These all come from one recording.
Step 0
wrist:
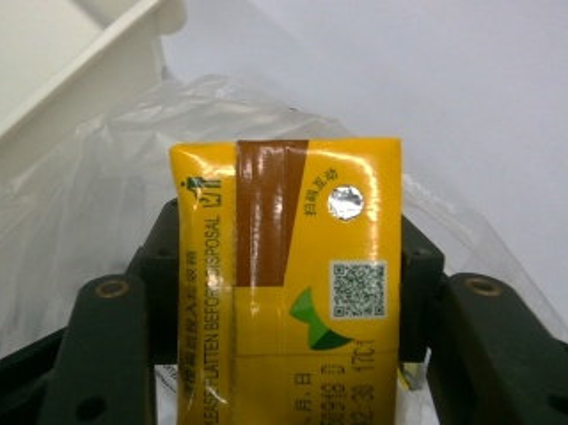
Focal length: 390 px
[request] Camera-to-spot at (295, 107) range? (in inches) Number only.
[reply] 8.7
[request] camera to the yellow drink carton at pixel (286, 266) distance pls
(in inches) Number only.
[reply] 2.9
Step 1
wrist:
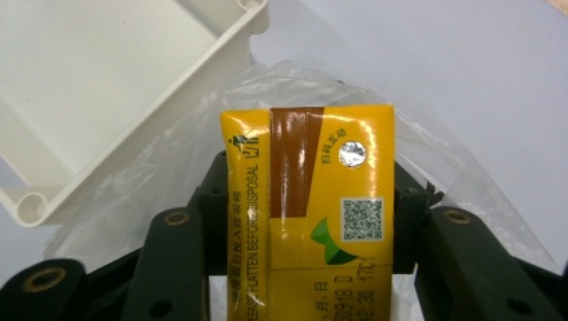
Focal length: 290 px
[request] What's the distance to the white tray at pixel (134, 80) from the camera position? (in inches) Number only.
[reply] 10.0
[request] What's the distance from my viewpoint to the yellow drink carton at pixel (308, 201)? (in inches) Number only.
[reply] 2.9
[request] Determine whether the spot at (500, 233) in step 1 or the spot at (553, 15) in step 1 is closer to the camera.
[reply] spot at (500, 233) in step 1
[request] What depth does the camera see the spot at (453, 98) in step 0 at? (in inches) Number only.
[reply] 9.0
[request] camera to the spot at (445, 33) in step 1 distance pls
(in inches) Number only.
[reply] 9.7
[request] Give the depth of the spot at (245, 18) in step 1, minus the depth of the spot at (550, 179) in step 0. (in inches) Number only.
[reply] -2.0
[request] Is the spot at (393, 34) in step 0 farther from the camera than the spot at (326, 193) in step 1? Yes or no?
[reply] Yes
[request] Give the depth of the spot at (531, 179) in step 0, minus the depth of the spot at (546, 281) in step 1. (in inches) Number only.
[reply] 6.3
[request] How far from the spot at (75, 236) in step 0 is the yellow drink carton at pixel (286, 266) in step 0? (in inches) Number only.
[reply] 5.4
